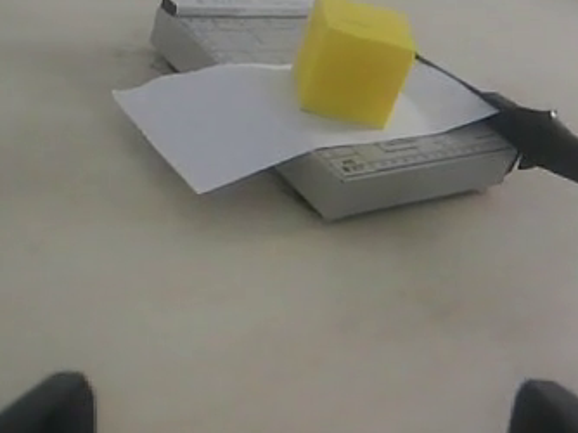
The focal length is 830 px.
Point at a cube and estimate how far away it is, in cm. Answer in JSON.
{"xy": [355, 59], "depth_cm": 53.2}
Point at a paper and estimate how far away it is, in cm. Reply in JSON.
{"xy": [224, 123], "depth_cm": 52.0}
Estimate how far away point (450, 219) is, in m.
0.57
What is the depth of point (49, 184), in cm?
46.7
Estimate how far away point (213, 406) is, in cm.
37.9
